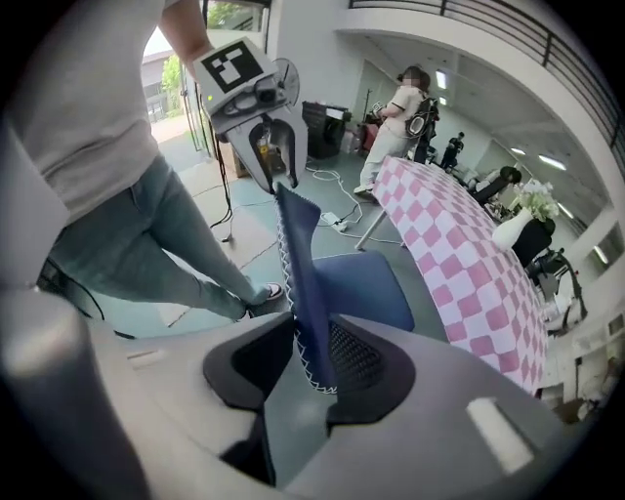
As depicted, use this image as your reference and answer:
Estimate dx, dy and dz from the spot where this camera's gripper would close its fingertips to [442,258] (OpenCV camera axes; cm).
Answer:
(47.8, -0.3, 31.5)

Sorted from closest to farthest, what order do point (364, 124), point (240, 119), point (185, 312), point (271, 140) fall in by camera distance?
point (240, 119) → point (271, 140) → point (185, 312) → point (364, 124)

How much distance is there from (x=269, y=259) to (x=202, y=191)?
129.4 cm

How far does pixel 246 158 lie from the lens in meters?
0.159

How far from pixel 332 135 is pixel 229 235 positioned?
2.298 metres

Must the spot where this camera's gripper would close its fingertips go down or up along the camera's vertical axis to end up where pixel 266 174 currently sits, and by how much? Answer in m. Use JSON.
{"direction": "up", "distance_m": 0.142}

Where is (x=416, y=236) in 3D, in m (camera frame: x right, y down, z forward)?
(0.448, -0.032, 0.547)

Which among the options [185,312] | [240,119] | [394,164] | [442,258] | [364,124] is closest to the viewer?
[240,119]

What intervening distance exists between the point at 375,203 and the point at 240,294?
1.665 meters

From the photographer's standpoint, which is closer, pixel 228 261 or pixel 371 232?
pixel 228 261

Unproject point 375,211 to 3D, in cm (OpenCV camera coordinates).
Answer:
(72.7, -37.2, 156.1)

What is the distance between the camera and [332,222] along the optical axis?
4.485 ft

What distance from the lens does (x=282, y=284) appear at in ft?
3.105

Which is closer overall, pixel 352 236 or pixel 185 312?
pixel 185 312

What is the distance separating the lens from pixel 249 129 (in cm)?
14.5

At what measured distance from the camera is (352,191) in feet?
5.746

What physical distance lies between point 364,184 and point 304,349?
1.869 metres

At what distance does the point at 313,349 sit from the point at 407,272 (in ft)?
4.351

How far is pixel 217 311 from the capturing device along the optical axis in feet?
2.199

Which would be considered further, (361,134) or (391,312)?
(361,134)

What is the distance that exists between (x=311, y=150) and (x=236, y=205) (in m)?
1.655

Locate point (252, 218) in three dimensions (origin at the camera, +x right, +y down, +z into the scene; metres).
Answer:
(-0.532, -0.238, 1.276)

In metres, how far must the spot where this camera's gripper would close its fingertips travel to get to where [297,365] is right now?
0.851

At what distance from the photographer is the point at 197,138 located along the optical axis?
190.5 centimetres

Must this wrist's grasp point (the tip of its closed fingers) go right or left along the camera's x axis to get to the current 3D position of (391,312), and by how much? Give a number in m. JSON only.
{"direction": "right", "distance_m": 0.324}

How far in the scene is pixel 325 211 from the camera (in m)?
1.467

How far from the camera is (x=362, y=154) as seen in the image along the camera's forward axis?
270.8 centimetres
